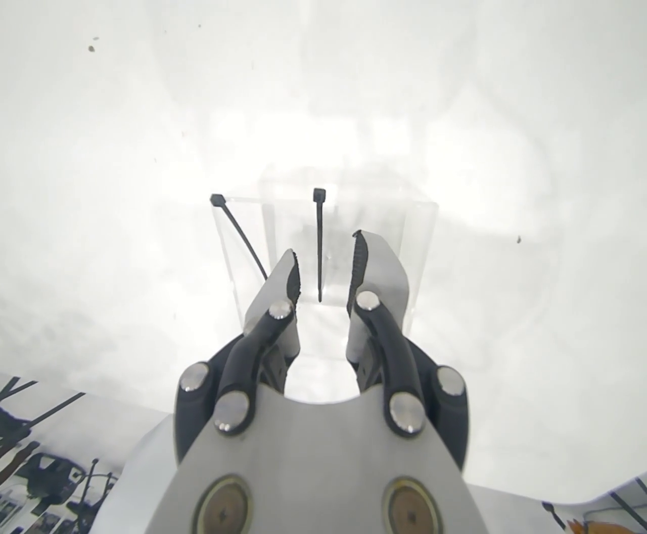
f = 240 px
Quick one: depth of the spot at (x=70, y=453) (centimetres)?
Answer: 285.5
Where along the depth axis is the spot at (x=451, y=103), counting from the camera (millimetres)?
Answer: 102
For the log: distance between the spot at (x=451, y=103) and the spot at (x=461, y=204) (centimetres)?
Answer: 4.8
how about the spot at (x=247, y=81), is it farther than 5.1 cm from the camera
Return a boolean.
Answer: true
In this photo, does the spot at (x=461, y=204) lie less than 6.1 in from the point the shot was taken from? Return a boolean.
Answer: true
